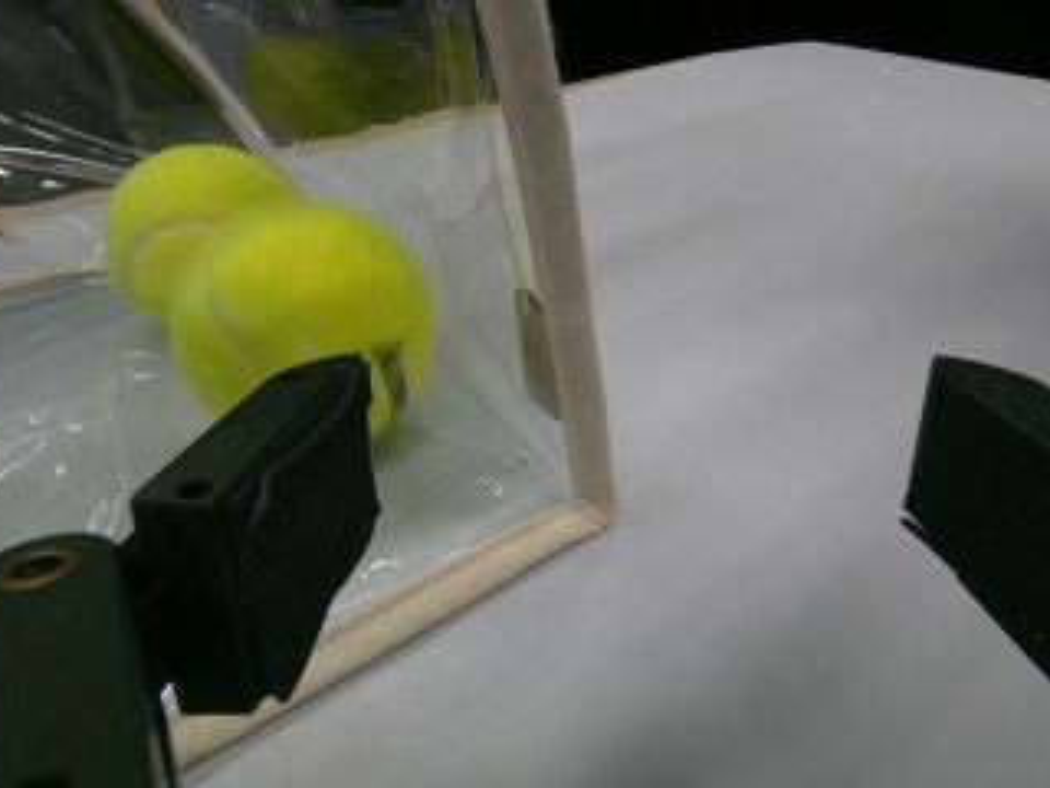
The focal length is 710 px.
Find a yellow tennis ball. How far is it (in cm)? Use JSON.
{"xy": [300, 290], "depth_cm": 18.5}
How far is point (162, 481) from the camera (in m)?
0.070
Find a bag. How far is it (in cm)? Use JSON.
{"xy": [50, 408], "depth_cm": 22.9}
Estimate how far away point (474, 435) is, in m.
0.214
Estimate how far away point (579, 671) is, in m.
0.150
